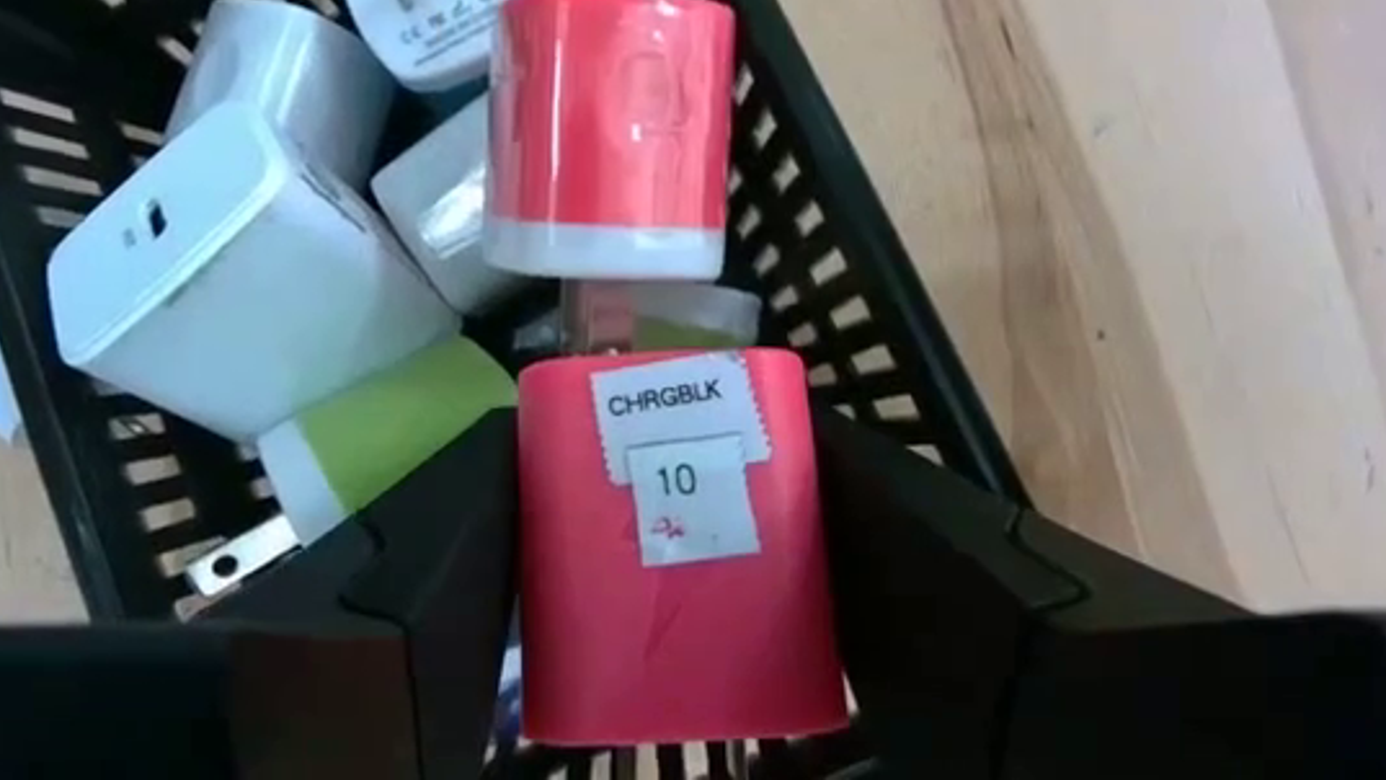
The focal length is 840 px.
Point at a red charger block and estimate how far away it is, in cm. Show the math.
Position in the image: (680, 641)
Endpoints: (521, 555), (821, 540)
Apparent size = √((821 − 521)² + (555 − 540)²) = 300 px
True size ≈ 3.1 cm
Depth = focal length × true size ÷ apparent size = 840 × 3.1 ÷ 300 = 8.7 cm
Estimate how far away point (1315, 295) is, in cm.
14.3
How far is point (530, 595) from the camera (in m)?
0.089
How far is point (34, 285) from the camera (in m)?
0.115
